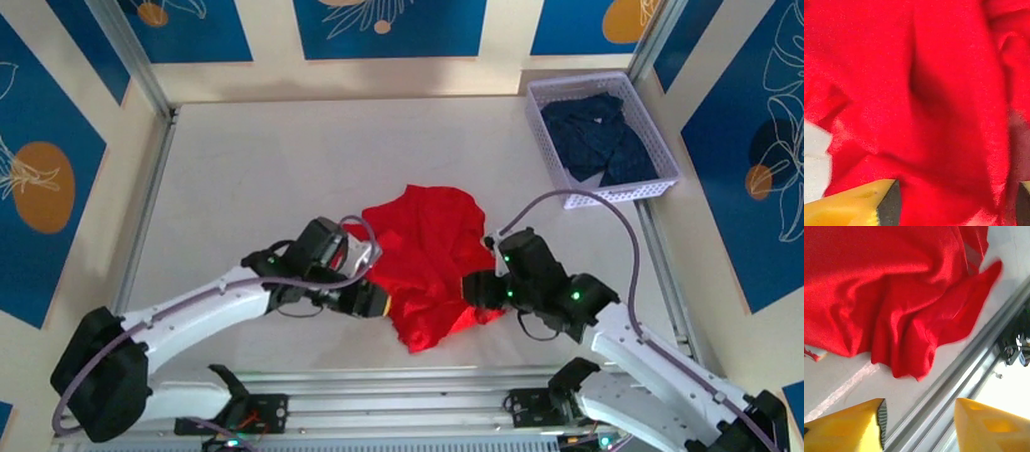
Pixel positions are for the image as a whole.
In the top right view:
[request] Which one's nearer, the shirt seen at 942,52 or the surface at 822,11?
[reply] shirt seen at 942,52
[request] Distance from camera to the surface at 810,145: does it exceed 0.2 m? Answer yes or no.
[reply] yes
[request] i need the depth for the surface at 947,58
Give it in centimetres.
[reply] 17.3
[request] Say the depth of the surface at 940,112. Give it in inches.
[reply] 7.3
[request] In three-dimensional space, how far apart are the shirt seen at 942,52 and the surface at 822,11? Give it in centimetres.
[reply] 10.5
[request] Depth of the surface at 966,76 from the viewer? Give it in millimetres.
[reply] 167
